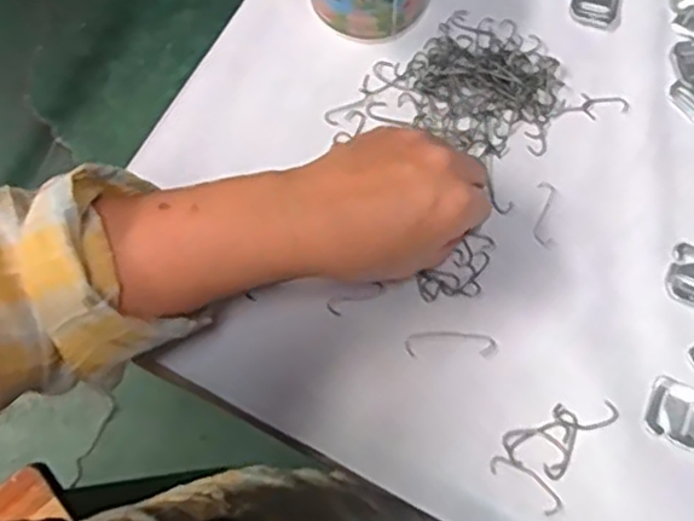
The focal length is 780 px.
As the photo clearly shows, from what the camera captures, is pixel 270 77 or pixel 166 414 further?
pixel 166 414

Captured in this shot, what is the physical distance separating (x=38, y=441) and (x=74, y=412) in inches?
2.45

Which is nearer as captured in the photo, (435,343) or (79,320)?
(79,320)

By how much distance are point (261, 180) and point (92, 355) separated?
105mm

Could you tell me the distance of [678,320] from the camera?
0.430 m

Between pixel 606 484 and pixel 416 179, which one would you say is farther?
pixel 606 484

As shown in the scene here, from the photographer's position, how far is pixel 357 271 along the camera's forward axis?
378 millimetres

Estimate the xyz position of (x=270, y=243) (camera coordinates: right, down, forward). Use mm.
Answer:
(-34, -9, 358)

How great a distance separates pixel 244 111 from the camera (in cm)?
48.7

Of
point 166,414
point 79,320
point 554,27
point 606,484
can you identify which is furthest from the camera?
point 166,414

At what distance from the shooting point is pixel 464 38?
48.7 cm

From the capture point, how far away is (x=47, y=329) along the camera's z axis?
339 millimetres

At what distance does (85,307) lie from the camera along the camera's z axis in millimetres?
334

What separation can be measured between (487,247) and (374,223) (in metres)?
0.109

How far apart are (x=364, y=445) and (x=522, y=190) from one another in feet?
0.558

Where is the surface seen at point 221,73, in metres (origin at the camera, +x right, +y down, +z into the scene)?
(-0.079, -0.120, 0.495)

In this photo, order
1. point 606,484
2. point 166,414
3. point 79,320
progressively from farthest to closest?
point 166,414, point 606,484, point 79,320

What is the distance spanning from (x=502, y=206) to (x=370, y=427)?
14.6 cm

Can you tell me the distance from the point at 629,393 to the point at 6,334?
0.304 metres

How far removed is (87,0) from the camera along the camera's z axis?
141.9cm

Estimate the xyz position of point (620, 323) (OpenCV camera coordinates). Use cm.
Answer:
(15.4, 3.5, 43.3)

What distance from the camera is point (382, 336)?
1.437 feet

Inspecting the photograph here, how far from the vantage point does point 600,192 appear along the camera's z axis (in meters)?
0.455
